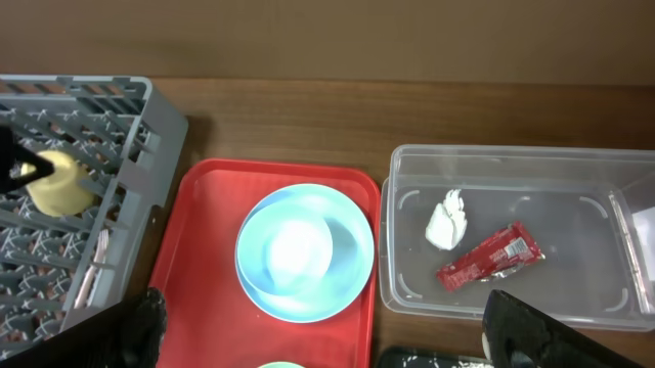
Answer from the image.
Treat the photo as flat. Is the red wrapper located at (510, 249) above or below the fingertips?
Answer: The red wrapper located at (510, 249) appears above the fingertips in the photo.
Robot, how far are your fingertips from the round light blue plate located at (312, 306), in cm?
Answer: My estimate: 35.2 centimeters.
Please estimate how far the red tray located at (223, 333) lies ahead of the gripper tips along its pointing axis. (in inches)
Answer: That'd be 9.2 inches.
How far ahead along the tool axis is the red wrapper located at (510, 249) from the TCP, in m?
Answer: 0.273 meters or so.
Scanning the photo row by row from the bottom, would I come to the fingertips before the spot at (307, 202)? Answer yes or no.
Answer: Yes.
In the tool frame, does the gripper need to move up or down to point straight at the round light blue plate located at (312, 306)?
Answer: The gripper should go down.
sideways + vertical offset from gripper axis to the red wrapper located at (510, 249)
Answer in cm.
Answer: Shift 23.2 centimeters right and 17.8 centimeters down.
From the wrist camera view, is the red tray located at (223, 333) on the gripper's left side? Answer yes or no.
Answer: Yes
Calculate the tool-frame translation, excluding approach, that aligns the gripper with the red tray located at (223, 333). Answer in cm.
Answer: Shift 13.1 centimeters left and 28.2 centimeters down.
